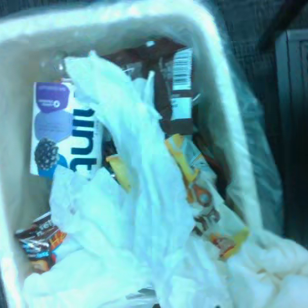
> In this picture, how far from the camera is the spot at (307, 116)? (in meters) Use a full sentence.
The distance between the camera and the spot at (307, 116) comes out to 0.514 metres.
> What's the camera depth reading for the spot at (303, 103)? (in meters) Use a full sentence.
Seen from the camera, the spot at (303, 103) lies at a depth of 0.515 metres.
> Is the spot at (144, 11) set back farther from the camera than the spot at (301, 36)?
nope
> Compute the norm of the vector from the spot at (303, 103) to the spot at (301, 36). (in meters) Use a full sentence.
Between the spot at (303, 103) and the spot at (301, 36), the distance is 0.091 metres.
